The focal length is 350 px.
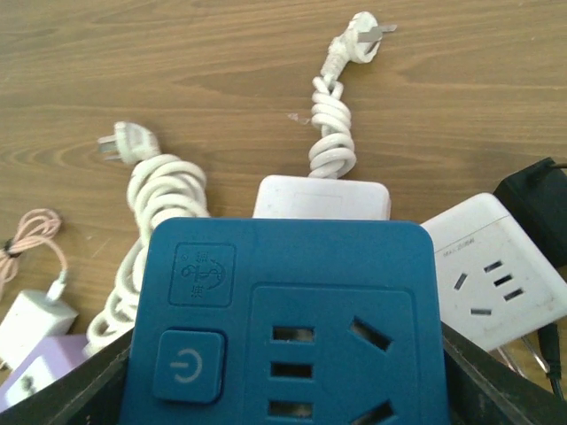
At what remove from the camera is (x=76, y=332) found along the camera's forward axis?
259 mm

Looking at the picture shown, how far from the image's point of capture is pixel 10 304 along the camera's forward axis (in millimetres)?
286

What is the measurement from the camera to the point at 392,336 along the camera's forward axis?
0.213 ft

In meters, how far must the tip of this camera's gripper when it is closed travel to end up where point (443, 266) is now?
0.085

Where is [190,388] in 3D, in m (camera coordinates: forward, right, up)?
(0.063, -0.017, -0.032)

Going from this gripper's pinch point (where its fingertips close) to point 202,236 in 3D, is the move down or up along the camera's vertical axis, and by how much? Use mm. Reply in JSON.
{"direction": "up", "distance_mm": 28}

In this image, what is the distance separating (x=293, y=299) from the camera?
6.8 centimetres

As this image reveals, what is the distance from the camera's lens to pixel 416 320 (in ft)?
0.217

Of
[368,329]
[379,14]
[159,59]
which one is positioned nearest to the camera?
[368,329]

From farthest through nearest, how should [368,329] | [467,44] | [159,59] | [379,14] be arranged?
1. [159,59]
2. [379,14]
3. [467,44]
4. [368,329]

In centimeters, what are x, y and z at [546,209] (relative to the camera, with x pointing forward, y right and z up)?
(16.0, 12.2, 0.2)

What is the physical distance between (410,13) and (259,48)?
4.80 inches

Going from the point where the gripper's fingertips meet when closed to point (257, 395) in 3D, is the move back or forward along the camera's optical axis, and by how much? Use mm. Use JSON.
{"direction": "back", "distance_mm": 33}

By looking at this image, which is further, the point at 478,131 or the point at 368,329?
the point at 478,131

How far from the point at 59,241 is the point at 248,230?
0.286 metres

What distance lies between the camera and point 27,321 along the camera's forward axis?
244mm

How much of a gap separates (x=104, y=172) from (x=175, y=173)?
103mm

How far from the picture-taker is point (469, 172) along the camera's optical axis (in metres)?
0.211

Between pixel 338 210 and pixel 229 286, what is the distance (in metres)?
0.130

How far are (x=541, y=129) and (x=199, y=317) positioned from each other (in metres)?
0.232

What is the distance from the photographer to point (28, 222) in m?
0.283

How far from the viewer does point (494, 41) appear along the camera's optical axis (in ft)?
0.763

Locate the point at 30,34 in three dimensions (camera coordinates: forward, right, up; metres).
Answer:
(0.405, -0.300, 0.212)

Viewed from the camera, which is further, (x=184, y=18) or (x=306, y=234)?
(x=184, y=18)

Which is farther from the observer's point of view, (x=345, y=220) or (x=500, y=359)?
(x=500, y=359)

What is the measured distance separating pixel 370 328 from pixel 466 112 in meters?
0.206

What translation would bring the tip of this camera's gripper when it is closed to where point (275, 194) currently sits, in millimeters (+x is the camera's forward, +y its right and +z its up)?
(116, -6, 45)
